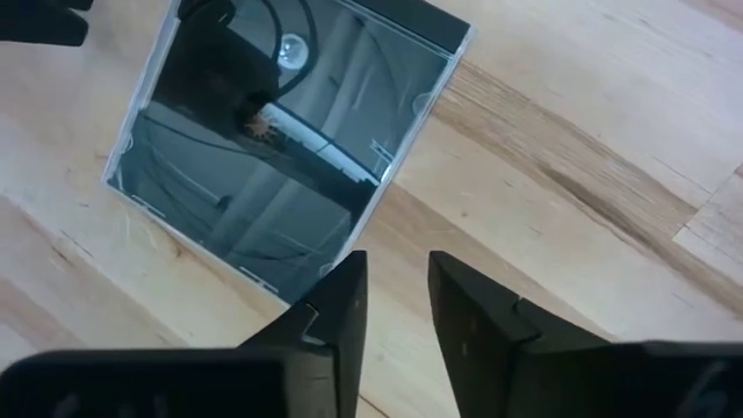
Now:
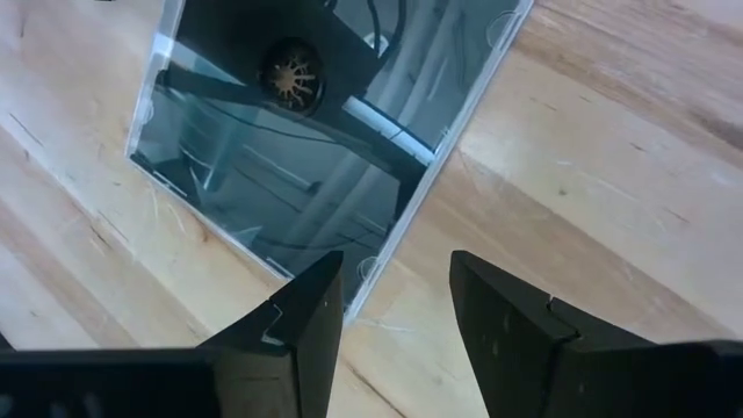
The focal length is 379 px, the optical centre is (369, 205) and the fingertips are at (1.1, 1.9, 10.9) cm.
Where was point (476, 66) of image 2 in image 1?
[406, 125]
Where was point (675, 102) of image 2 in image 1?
[528, 156]
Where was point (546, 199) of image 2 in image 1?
[453, 218]
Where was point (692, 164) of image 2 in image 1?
[540, 195]
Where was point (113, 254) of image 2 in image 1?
[74, 271]
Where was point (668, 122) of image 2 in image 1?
[524, 168]
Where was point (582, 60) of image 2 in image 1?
[474, 126]
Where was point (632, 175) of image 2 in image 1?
[506, 203]
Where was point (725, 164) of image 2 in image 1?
[557, 196]
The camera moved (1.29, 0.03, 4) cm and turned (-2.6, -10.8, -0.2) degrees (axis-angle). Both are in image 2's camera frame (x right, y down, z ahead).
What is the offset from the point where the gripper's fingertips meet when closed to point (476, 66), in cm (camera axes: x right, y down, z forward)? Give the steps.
Same point in image 1: (406, 125)
Lens distortion: small
Without the rotation = (406, 125) rotated by (2.6, 10.8, 0.2) degrees = (482, 104)
Disparity in y = 104 - 66 = 38 px
Pixels from centre = 104 - 205 = -101 px
Depth = (focal length · move down - pixels from centre · move ahead) / disparity = (379 · 0.03 - (-101) · 4) / 38 = (11.37 - (-404)) / 38 = 415.37 / 38 = 10.9 cm
Right of the camera = (x - centre x) · depth / focal length = (476 - 369) · 10.9 / 379 = 3.1 cm
Down from the camera = (y - centre y) · depth / focal length = (66 - 205) · 10.9 / 379 = -4.0 cm
From the fingertips = (right, down, depth) - fingertips = (3.1, -4.0, 10.9) - (1.1, 1.9, 10.9) = (2.0, -5.9, 0.0) cm
Would the fingertips close on that exact spot? no
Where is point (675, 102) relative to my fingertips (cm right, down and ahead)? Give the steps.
Same point in image 1: (528, 156)
Lens distortion: small
Without the rotation = (528, 156) rotated by (2.6, 10.8, 0.2) degrees = (622, 133)
Disparity in x = 622 - 675 = -53 px
Pixels from centre = 622 - 369 = 253 px
Depth = (focal length · move right - pixels from centre · move ahead) / disparity = (379 · 1.29 - 253 · 4) / (-53) = (488.91 - 1012) / (-53) = -523.09 / (-53) = 9.9 cm
Right of the camera = (x - centre x) · depth / focal length = (675 - 369) · 9.9 / 379 = 8.0 cm
Down from the camera = (y - centre y) · depth / focal length = (102 - 205) · 9.9 / 379 = -2.7 cm
From the fingertips = (right, down, depth) - fingertips = (8.0, -2.7, 9.9) - (1.1, 1.9, 10.9) = (6.9, -4.6, -1.0) cm
Would the fingertips close on that exact spot? no
